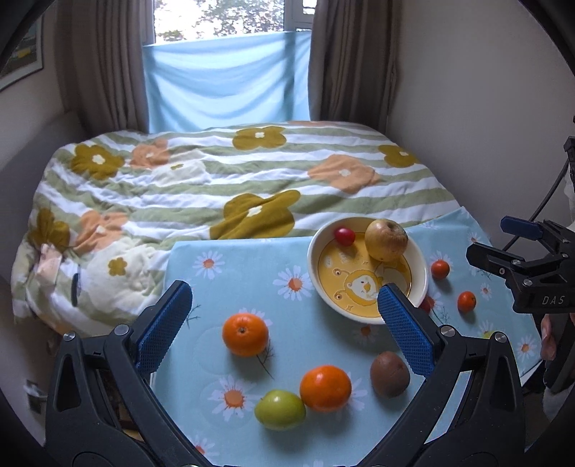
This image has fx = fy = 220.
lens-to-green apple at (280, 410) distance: 0.160 meters
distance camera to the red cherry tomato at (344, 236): 0.357 meters
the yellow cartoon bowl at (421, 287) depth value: 0.282 meters
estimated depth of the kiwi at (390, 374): 0.193 meters
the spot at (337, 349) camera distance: 0.252 meters
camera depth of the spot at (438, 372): 0.043 meters
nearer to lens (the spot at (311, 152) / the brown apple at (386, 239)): the brown apple at (386, 239)
